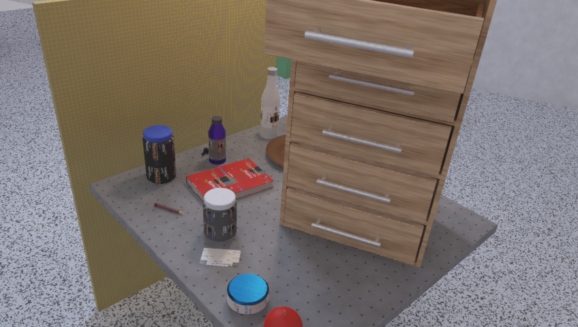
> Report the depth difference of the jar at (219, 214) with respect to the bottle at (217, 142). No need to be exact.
-29 cm
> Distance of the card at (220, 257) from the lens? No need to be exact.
109 cm
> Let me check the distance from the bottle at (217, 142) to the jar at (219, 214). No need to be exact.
35 cm
